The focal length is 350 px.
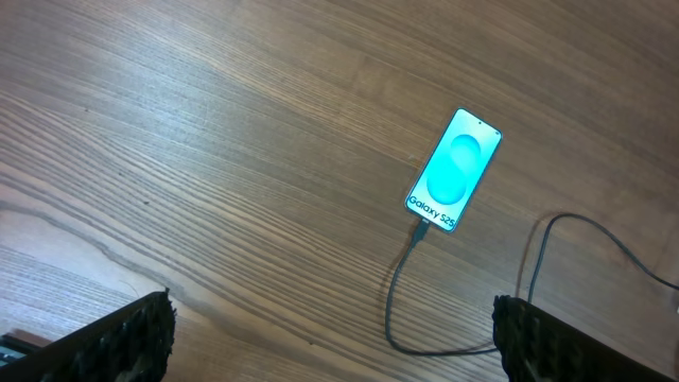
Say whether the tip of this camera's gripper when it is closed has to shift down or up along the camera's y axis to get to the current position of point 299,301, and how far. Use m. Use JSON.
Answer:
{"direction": "down", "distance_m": 0.095}

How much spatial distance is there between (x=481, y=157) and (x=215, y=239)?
339 millimetres

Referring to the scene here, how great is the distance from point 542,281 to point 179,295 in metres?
0.448

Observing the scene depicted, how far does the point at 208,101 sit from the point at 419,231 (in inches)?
11.67

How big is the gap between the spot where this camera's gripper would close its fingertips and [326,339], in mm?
342

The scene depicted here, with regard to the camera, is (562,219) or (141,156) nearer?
(141,156)

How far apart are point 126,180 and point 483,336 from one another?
46.5cm

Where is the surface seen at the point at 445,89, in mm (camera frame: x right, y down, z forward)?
(134, -131, 438)

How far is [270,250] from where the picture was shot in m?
0.402

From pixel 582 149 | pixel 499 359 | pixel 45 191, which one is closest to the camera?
pixel 45 191

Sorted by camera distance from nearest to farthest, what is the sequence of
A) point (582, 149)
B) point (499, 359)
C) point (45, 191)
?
1. point (45, 191)
2. point (499, 359)
3. point (582, 149)

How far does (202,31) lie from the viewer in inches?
15.90

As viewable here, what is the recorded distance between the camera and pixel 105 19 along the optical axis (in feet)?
1.281

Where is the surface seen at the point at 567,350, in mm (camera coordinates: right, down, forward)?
(47, 33, 70)

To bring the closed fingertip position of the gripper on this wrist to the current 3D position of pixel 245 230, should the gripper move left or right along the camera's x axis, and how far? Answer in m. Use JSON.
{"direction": "left", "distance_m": 0.109}

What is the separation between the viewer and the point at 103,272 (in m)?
0.380

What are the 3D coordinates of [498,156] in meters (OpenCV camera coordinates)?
(0.204, -0.046, 0.443)

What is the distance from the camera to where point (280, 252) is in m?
0.404

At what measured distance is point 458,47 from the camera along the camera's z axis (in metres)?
0.443

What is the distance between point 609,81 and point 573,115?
0.248ft

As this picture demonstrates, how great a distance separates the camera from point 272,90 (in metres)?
0.411

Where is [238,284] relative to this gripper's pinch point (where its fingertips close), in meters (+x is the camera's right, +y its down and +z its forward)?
(-0.117, 0.074, 0.301)

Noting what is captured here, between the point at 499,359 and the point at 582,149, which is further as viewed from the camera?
the point at 582,149

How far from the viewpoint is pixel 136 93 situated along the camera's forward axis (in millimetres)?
391

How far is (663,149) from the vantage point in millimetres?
475

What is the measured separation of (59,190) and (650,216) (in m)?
0.743
